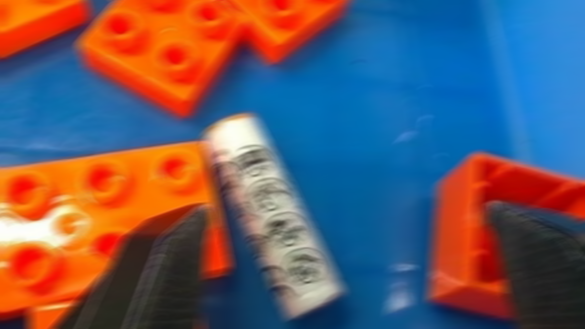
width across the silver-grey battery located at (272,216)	0.014 m
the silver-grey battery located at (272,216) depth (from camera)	0.122 m
